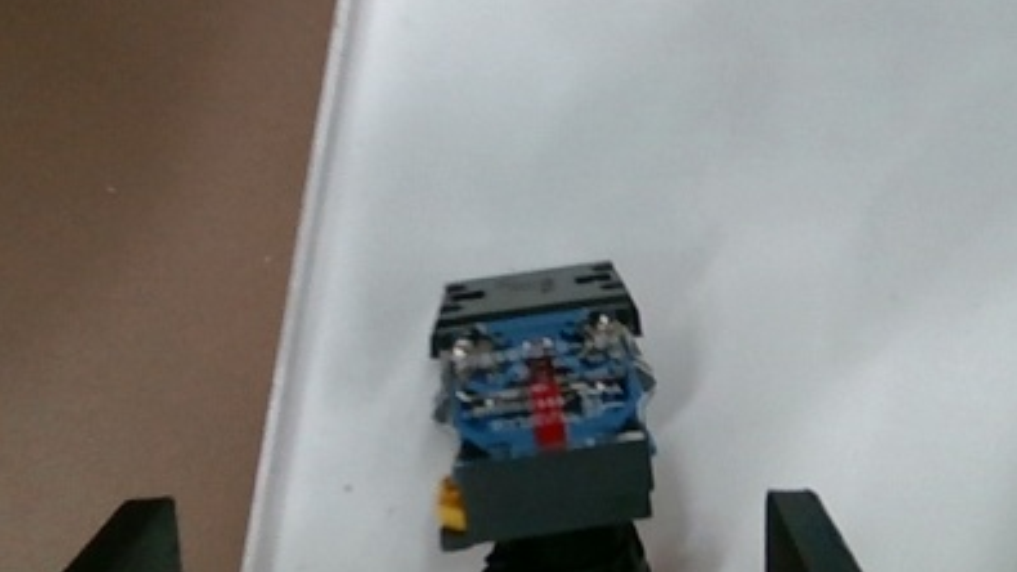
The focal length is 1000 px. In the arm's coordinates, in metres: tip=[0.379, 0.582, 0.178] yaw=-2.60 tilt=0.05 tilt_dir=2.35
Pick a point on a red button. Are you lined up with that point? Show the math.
Red button: pixel (547, 467)
Spot straight below the gripper: (476, 468)
Gap right in the picture ≈ 0.013 m
Gap up in the picture ≈ -0.001 m
Picture right, in the arm's axes = (cos(yaw), sin(yaw)) = (cos(-2.60), sin(-2.60)) = (-0.857, -0.516)
Picture up, in the arm's axes = (-sin(yaw), cos(yaw)) = (0.516, -0.857)
Move = gap right × picture right + gap up × picture up = 0.013 × (-0.857, -0.516) + (-0.001) × (0.516, -0.857) = (-0.012, -0.006) m
Target = tip + move = (0.379, 0.582) + (-0.012, -0.006) = (0.367, 0.576) m
Distance to move = √((-0.012)² + (-0.006)²) = 0.013 m
Lined up (within 0.02 m)? 0.013 < 0.02, so yes
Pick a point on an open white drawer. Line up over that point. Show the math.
Open white drawer: pixel (817, 42)
Spot straight below the gripper: (476, 468)
Gap right in the picture ≈ 0.076 m
Gap up in the picture ≈ 0.071 m
Picture right, in the arm's axes = (cos(yaw), sin(yaw)) = (cos(-2.60), sin(-2.60)) = (-0.857, -0.516)
Picture up, in the arm's axes = (-sin(yaw), cos(yaw)) = (0.516, -0.857)
Move = gap right × picture right + gap up × picture up = 0.076 × (-0.857, -0.516) + 0.071 × (0.516, -0.857) = (-0.028, -0.100) m
Target = tip + move = (0.379, 0.582) + (-0.028, -0.100) = (0.351, 0.482) m
Distance to move = √((-0.028)² + (-0.100)²) = 0.104 m
Already lined up (within 0.02 m)? 0.104 ≥ 0.02, so no
